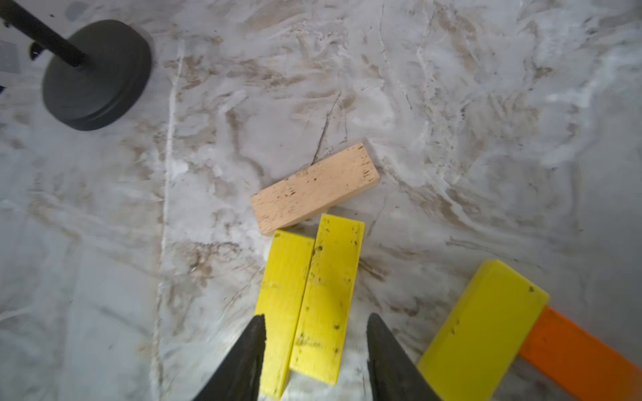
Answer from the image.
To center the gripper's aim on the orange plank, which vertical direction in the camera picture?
down
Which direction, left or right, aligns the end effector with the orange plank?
right
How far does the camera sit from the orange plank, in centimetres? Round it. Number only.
11
